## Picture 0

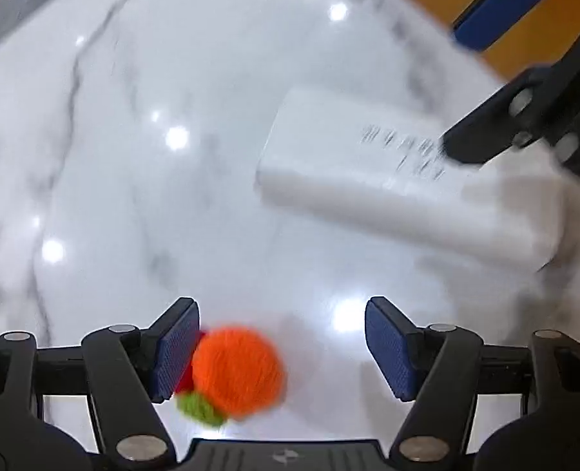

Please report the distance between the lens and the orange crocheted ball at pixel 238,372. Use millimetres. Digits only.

199

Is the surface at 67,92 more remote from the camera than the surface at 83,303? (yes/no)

Yes.

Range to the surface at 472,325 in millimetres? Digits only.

213

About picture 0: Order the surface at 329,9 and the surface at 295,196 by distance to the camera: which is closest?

surface at 295,196

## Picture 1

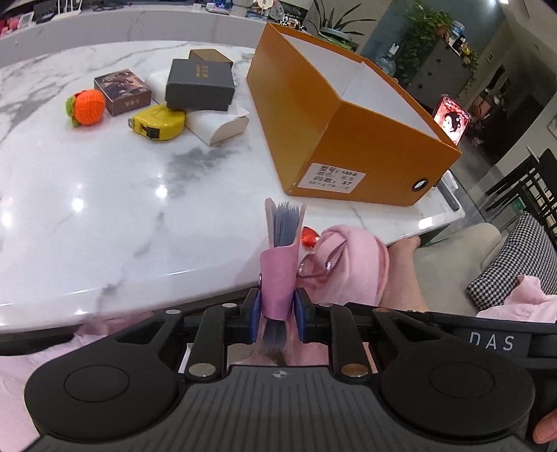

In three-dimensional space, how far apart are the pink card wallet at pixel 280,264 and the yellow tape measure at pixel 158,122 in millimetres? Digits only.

199

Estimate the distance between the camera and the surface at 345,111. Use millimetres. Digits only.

184

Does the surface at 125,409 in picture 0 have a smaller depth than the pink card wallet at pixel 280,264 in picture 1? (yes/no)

Yes.

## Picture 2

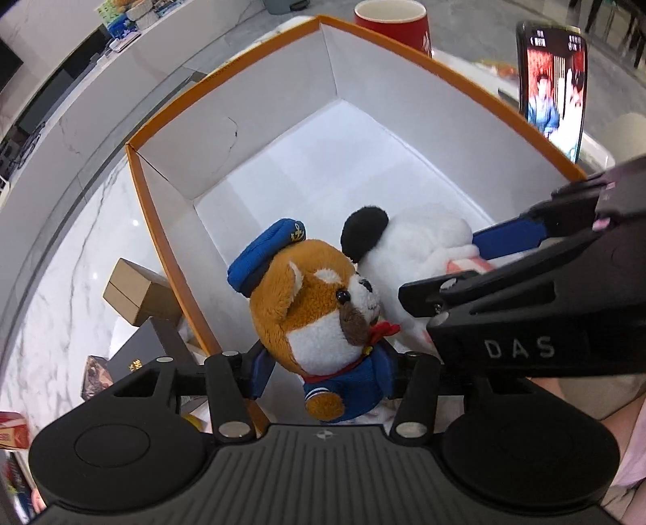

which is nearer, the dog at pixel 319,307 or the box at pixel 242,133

dog

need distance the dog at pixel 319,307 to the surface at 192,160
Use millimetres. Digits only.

187

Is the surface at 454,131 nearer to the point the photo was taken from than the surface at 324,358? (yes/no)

No.

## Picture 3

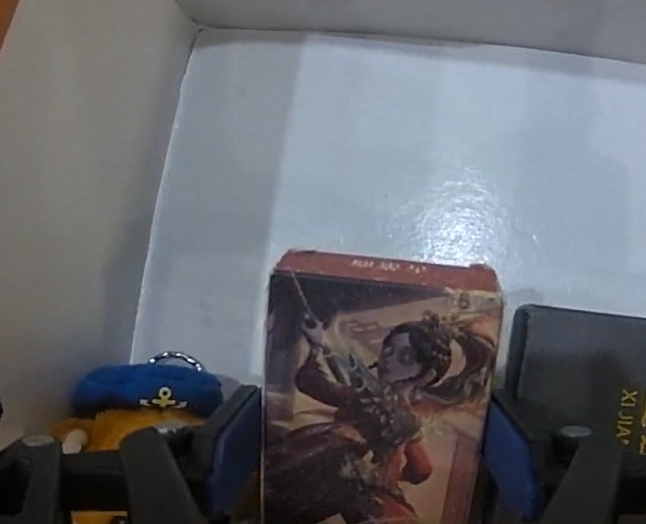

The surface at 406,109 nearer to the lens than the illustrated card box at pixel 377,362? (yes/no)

No.

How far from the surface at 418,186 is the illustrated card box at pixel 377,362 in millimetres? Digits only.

87

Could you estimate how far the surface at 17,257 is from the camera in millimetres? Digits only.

148

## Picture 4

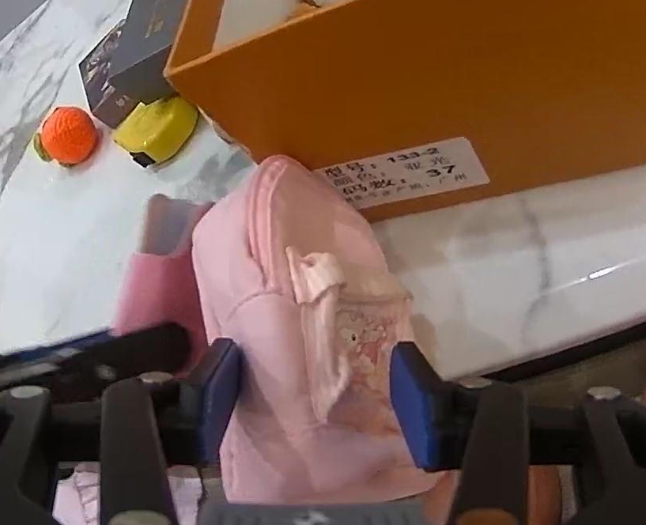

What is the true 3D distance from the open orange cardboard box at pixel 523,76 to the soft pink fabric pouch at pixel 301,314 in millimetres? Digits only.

97

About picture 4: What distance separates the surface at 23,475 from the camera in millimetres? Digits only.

65

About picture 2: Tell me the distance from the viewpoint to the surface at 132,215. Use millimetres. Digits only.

286

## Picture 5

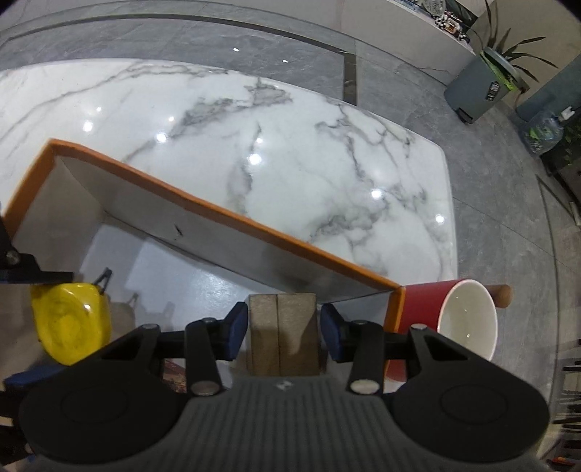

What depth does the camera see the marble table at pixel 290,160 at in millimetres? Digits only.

262

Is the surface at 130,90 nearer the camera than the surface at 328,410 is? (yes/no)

No.

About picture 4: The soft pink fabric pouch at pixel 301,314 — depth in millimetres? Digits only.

132

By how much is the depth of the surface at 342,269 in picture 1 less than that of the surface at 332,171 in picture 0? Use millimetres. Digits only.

66

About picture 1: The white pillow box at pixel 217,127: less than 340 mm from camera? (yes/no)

Yes.

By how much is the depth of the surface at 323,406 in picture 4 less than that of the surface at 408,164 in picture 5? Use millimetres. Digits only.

183

